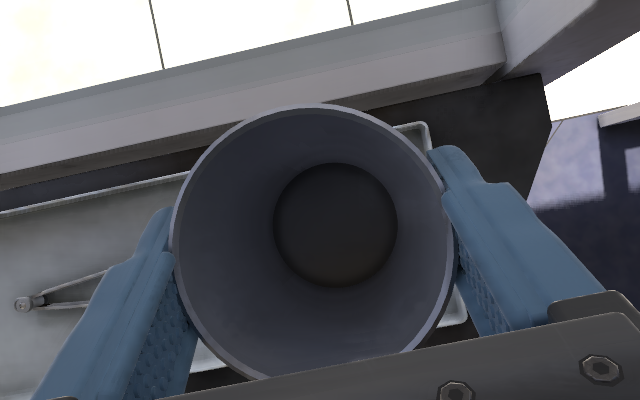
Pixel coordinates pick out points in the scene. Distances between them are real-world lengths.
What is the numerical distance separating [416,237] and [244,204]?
0.07 m

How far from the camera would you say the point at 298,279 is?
265 millimetres

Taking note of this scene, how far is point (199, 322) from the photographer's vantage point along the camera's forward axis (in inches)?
5.06

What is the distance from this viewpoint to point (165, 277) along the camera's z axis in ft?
0.39

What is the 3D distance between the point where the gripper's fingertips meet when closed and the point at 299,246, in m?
0.12

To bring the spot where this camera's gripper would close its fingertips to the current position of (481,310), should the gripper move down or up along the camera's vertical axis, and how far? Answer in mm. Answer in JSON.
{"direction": "down", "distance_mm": 22}

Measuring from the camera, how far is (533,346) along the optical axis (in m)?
0.06

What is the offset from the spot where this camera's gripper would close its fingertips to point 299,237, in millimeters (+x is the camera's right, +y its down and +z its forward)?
(-10, 18, 121)

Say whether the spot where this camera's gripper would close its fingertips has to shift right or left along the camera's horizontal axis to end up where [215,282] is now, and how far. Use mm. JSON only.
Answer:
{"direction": "left", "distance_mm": 32}

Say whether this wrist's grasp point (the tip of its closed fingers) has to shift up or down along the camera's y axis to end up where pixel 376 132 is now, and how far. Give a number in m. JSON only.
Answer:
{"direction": "up", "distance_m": 0.023}

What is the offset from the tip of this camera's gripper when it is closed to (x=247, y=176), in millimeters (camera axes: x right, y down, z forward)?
(-25, -14, 24)

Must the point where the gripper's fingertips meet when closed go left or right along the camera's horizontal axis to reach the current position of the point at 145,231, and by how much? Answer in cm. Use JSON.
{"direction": "left", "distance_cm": 4.9}

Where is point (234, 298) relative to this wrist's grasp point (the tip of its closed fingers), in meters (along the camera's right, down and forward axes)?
(-0.028, 0.030, 0.010)

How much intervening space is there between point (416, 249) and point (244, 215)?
75 millimetres

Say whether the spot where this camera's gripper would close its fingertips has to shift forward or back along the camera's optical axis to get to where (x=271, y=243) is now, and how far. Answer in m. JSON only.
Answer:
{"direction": "forward", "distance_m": 0.110}

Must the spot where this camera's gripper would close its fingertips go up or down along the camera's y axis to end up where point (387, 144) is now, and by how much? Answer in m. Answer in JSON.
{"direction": "up", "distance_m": 0.021}

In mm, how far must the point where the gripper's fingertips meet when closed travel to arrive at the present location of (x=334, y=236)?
121

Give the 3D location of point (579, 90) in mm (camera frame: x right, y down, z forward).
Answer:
(759, -320, 1350)

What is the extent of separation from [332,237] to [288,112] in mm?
154

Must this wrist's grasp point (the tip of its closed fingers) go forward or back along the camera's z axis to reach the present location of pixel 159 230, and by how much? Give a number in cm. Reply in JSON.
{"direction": "back", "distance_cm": 1.8}
